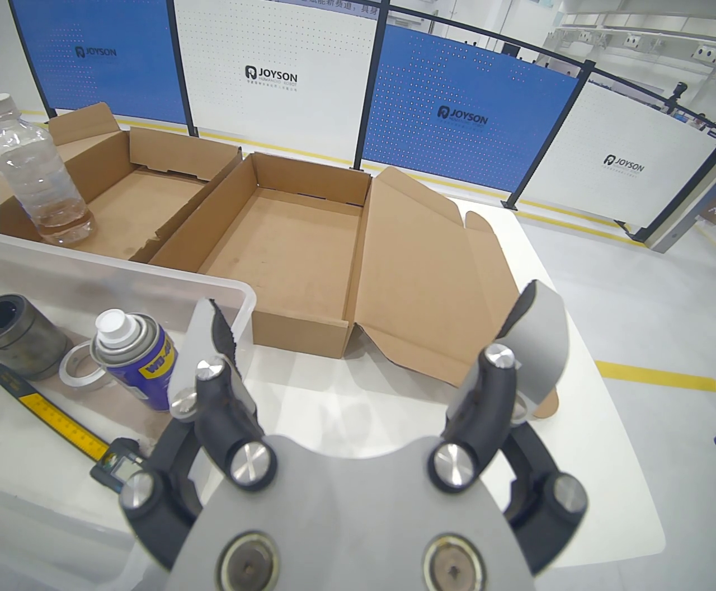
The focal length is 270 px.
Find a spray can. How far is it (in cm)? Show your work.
Pixel: (137, 358)
Edge pixels: (117, 382), (163, 328)
Span in pixels = √((163 − 117)² + (382 − 328)²) = 71 px
Real span ≈ 4.8 cm
Distance from the camera = focal length × real span ÷ span in pixels = 270 × 4.8 ÷ 71 = 18.3 cm
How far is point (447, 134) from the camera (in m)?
2.127
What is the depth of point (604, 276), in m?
1.878
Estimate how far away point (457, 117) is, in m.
2.028
